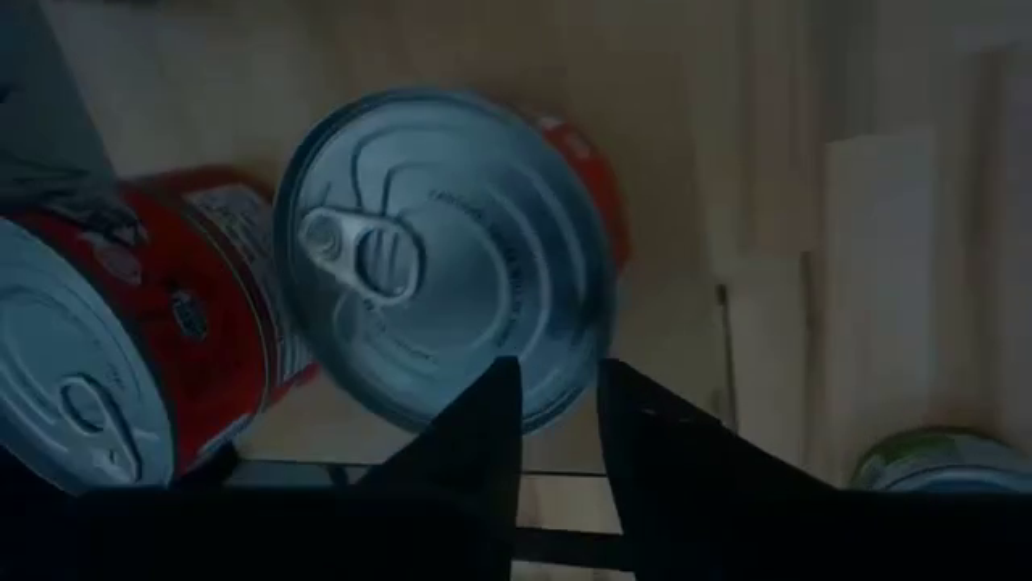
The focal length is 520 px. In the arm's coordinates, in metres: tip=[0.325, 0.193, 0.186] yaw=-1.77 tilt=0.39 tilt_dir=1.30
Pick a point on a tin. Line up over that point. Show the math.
Tin: pixel (937, 459)
Going straight down, the gripper lands at: (673, 228)
Error right in the picture ≈ 0.133 m
Error up in the picture ≈ -0.102 m
Picture right, in the arm's axes = (cos(yaw), sin(yaw)) = (cos(-1.77), sin(-1.77)) = (-0.198, -0.980)
Picture up, in the arm's axes = (-sin(yaw), cos(yaw)) = (0.980, -0.198)
Move = error right * picture right + error up * picture up = 0.133 * (-0.198, -0.980) + (-0.102) * (0.980, -0.198) = (-0.126, -0.110) m
New position = tip + move = (0.325, 0.193) + (-0.126, -0.110) = (0.199, 0.083) m
Distance to move = sqrt((-0.126)^2 + (-0.110)^2) = 0.167 m
Already lined up (within 0.02 m)? 0.167 >= 0.02, so no
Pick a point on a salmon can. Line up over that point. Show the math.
Salmon can: pixel (152, 346)
Going straight down, the gripper lands at: (673, 228)
Error right in the picture ≈ -0.086 m
Error up in the picture ≈ 0.007 m (as if seen from straight overhead; perspective puts the point's pixel below the landing spot)
Picture right, in the arm's axes = (cos(yaw), sin(yaw)) = (cos(-1.77), sin(-1.77)) = (-0.198, -0.980)
Picture up, in the arm's axes = (-sin(yaw), cos(yaw)) = (0.980, -0.198)
Move = error right * picture right + error up * picture up = -0.086 * (-0.198, -0.980) + 0.007 * (0.980, -0.198) = (0.024, 0.083) m
New position = tip + move = (0.325, 0.193) + (0.024, 0.083) = (0.349, 0.276) m
Distance to move = sqrt(0.024^2 + 0.083^2) = 0.086 m
Already lined up (within 0.02 m)? 0.086 >= 0.02, so no
